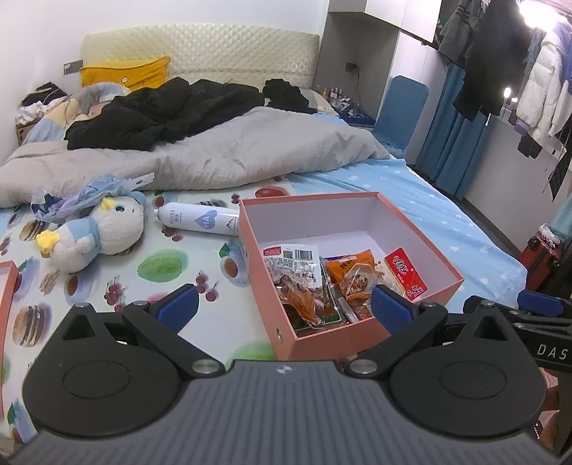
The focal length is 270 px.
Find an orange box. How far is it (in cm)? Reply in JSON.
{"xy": [352, 221], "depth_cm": 64.2}
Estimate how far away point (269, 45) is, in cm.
167.5
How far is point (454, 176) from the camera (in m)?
2.09
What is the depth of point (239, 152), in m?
0.77
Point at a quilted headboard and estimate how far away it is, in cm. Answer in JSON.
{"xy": [215, 52], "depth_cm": 157.5}
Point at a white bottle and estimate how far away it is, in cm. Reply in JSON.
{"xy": [191, 217], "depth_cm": 55.0}
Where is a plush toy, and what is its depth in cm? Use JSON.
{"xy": [112, 228], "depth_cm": 43.4}
